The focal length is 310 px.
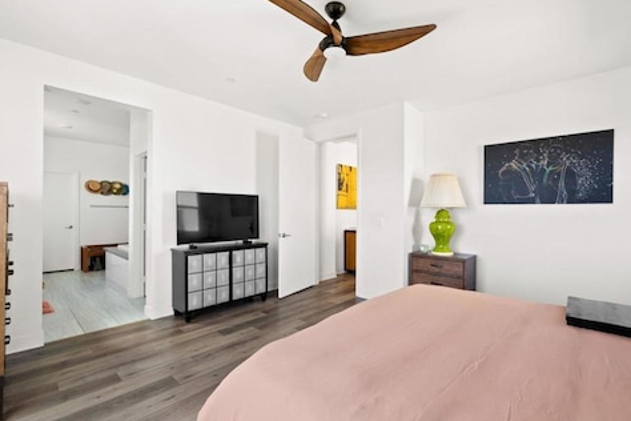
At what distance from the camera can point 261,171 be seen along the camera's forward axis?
4625 mm

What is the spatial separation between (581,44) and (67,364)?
471 cm

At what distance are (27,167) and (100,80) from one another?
1.01 metres

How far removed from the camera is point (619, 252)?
8.53 ft

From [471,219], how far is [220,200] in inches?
120

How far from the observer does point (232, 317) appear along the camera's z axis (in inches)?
139

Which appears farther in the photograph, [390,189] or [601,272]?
[390,189]

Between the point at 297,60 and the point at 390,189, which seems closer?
the point at 297,60

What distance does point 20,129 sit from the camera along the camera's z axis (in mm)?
2761

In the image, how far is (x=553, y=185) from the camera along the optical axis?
2951mm

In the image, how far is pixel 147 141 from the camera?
3.86 m

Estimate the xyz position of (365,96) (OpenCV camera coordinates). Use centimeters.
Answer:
(59, -131, 350)

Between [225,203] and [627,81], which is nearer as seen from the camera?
[627,81]

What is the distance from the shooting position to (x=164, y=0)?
2.05 meters

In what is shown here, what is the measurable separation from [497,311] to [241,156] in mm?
3493

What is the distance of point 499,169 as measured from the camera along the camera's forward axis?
3.30 meters

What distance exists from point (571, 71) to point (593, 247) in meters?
1.66

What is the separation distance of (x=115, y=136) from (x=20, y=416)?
5.22m

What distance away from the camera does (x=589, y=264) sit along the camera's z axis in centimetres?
275

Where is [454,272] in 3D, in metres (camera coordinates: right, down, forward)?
(1.50, 0.66, 3.21)

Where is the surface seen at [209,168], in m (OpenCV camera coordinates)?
(-1.28, -0.52, 3.93)
